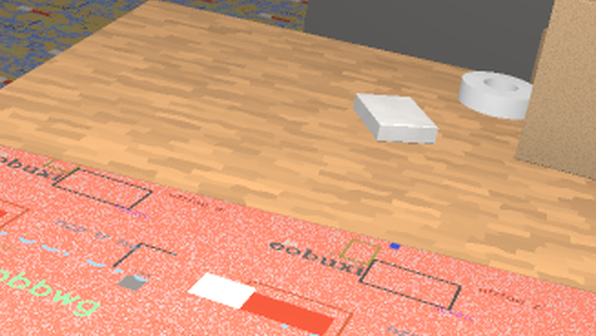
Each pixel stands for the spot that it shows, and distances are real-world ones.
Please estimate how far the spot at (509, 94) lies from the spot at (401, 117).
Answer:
Around 14.1 cm
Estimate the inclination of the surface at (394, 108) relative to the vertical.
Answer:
Around 90 deg
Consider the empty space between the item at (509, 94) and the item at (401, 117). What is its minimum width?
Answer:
Around 7.2 cm
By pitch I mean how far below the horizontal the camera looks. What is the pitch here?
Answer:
Around 23 deg
